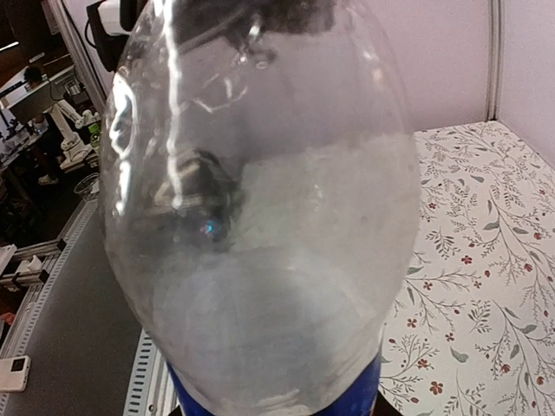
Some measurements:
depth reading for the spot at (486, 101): 65.5 centimeters.
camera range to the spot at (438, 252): 40.1 centimeters.
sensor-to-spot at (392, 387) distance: 28.0 centimeters.
